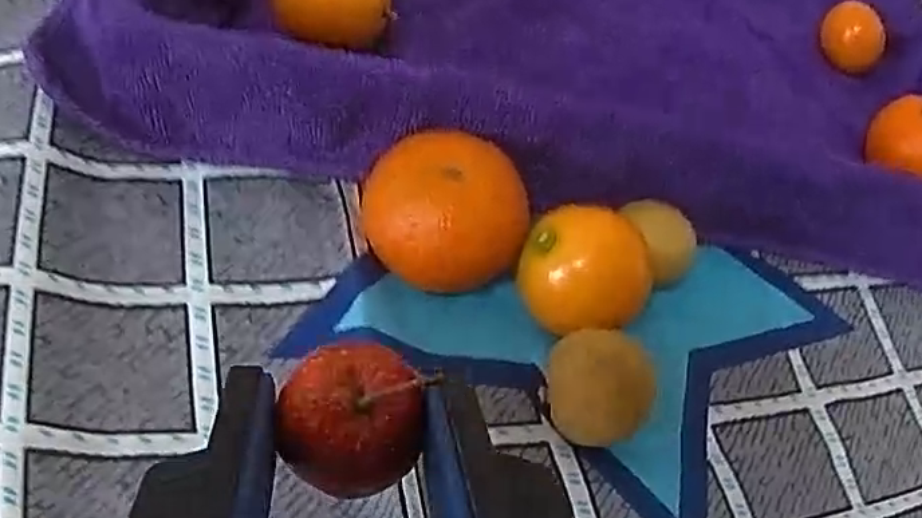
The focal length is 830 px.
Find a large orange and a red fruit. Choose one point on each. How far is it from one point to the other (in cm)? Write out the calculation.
Large orange: pixel (444, 210), depth ≈ 19.0 cm
Red fruit: pixel (355, 403), depth ≈ 10.7 cm
Offset across the image ≈ 3.1 cm
Depth offset = 19.0 − 10.7 = 8.3 cm
Straight-line distance = √(offset across the image² + depth offset²) = √(3.1² + 8.3²) = 8.9 cm
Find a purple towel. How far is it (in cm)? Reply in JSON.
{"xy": [615, 11], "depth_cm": 30.1}
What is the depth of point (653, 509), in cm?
17.0
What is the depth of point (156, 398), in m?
0.171
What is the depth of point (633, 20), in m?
0.298
